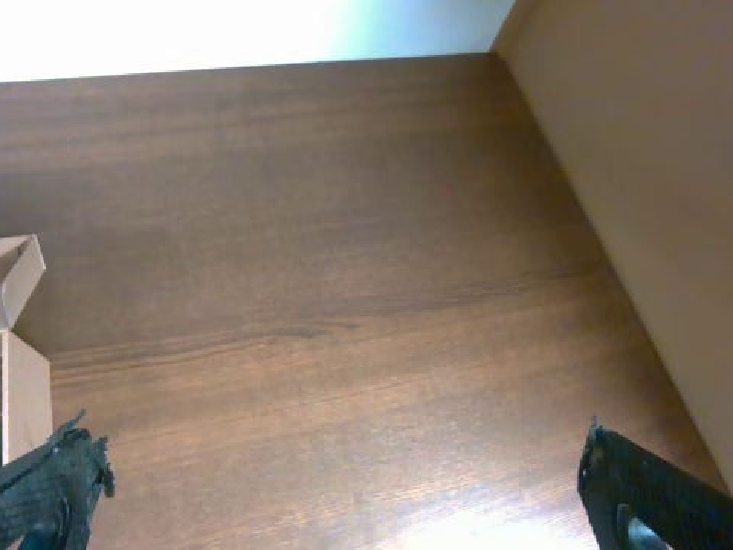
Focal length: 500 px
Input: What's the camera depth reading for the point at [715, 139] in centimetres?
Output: ~54.8 centimetres.
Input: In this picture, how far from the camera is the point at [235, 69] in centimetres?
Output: ~71.1 centimetres.
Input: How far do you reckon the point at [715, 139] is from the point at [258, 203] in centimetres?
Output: ~52.0 centimetres.
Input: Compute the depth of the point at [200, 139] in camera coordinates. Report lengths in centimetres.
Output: ~64.3 centimetres.
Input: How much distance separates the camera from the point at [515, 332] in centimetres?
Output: ~61.9 centimetres.
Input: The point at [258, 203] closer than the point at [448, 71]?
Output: Yep.
